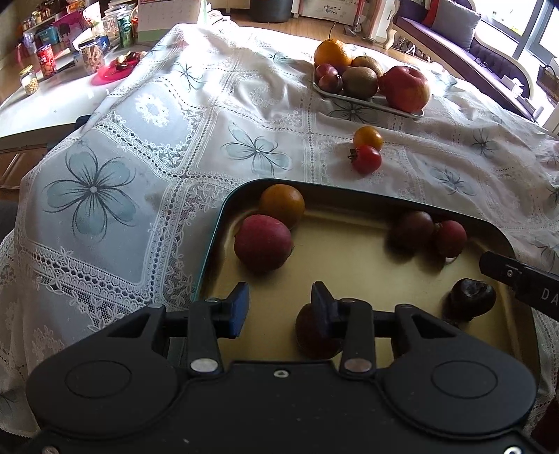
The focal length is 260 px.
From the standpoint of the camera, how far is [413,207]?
8.98 inches

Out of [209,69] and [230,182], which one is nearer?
[230,182]

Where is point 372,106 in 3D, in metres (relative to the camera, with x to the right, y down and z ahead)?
(0.137, -0.185, 0.350)

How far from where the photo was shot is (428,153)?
1.083ft

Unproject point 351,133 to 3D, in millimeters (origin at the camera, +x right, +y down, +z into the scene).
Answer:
(98, -133, 342)

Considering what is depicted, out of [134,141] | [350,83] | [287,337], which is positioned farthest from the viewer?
[350,83]

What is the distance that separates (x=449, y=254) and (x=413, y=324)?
0.180 meters

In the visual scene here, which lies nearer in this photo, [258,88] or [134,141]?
[134,141]

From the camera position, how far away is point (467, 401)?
0.038 m

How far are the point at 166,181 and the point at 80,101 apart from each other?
0.648 metres

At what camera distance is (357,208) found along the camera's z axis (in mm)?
236

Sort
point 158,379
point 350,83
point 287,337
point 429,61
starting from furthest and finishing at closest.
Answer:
point 429,61, point 350,83, point 287,337, point 158,379

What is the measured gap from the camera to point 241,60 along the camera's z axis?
382 millimetres

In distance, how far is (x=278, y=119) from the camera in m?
0.337

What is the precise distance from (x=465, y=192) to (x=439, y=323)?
0.309 m

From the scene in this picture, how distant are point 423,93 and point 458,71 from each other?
135.8 cm

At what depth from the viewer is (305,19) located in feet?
6.782

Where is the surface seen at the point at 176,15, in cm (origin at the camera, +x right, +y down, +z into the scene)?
(-35.2, -70.9, 59.9)

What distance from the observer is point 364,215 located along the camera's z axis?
0.787 feet

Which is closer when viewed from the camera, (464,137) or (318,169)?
(318,169)

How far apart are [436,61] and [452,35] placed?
49.1cm

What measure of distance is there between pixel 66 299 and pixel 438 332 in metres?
0.189

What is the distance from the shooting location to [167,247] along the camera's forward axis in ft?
0.628
